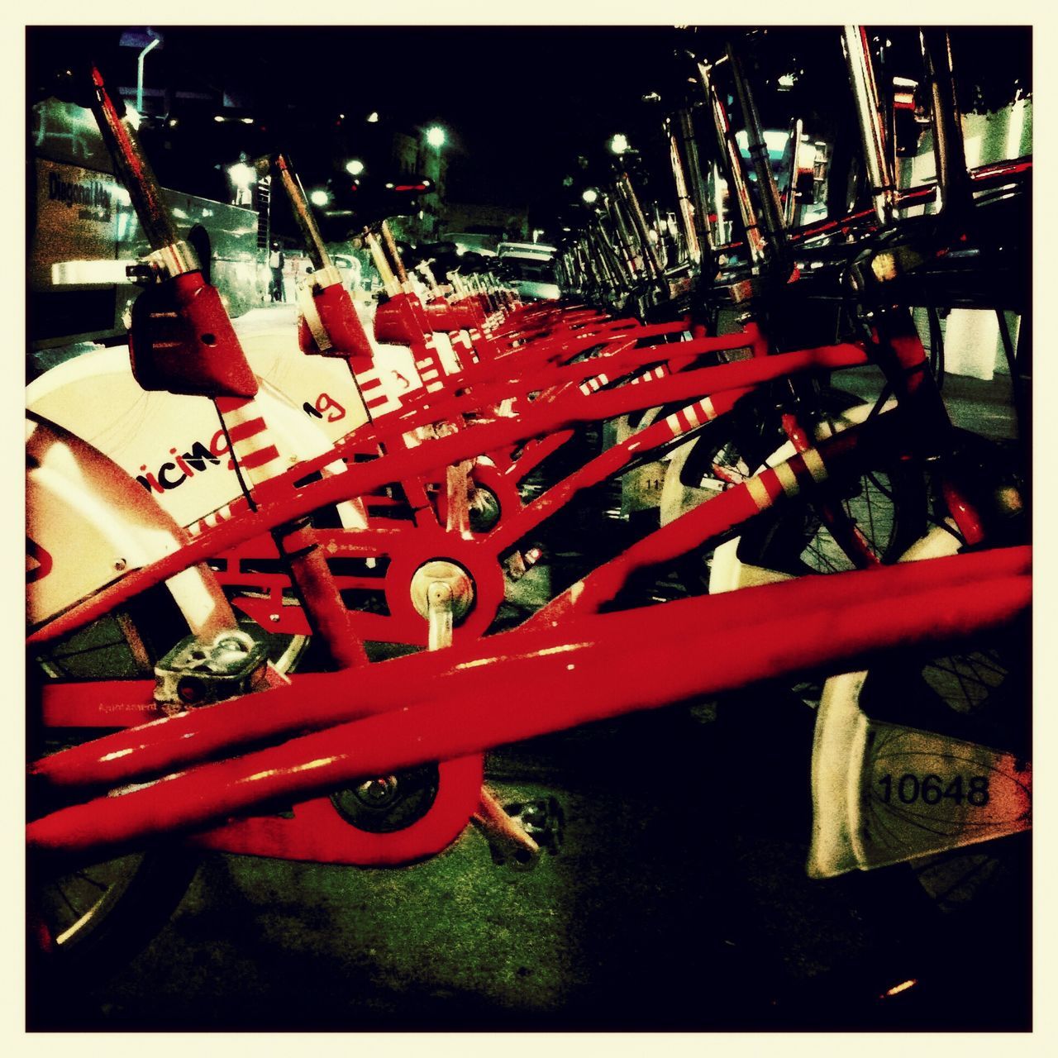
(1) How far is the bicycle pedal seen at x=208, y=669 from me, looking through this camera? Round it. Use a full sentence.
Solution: From the lens, the bicycle pedal seen at x=208, y=669 is about 71 cm away.
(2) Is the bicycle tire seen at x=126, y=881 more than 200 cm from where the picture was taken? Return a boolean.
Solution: False
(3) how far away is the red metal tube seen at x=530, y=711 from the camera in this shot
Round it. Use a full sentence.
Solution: The range from the camera to the red metal tube seen at x=530, y=711 is 52 cm.
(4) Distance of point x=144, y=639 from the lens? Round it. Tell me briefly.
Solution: Point x=144, y=639 appears at a camera distance of 94 cm.
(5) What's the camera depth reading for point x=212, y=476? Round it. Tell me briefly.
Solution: Point x=212, y=476 has a depth from the camera of 116 cm.
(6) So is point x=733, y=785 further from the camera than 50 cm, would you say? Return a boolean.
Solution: True
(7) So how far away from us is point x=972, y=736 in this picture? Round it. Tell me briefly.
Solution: The range from the camera to point x=972, y=736 is 75 cm.
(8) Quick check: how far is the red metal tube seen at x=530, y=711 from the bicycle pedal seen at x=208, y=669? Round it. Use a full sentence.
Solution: Between the red metal tube seen at x=530, y=711 and the bicycle pedal seen at x=208, y=669, the distance is 32 cm.
